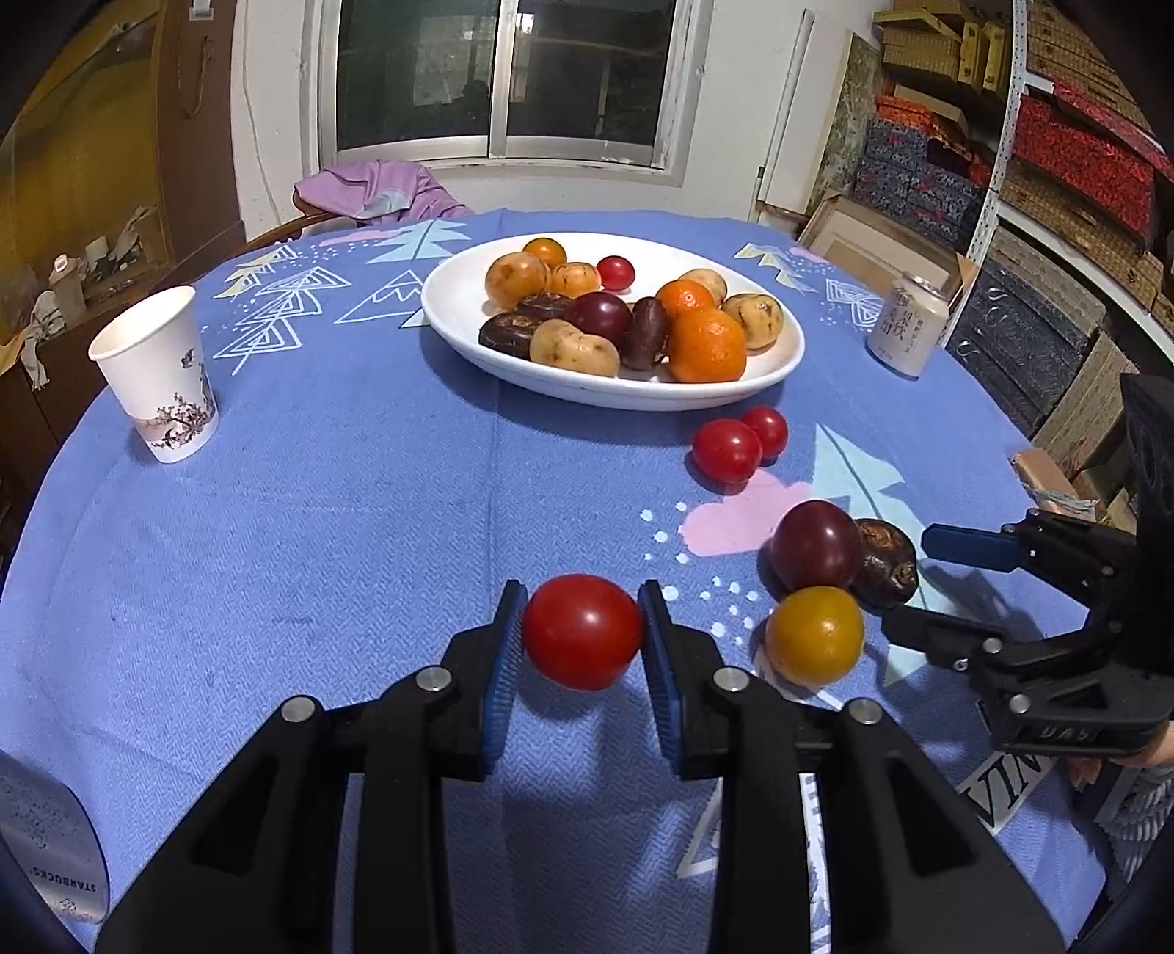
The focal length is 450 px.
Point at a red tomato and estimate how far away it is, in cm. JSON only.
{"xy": [582, 641], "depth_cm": 9.9}
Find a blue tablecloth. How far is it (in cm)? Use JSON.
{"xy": [309, 529], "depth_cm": 16.8}
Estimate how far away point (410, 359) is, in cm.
26.0
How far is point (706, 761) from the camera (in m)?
0.063
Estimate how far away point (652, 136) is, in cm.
116.3
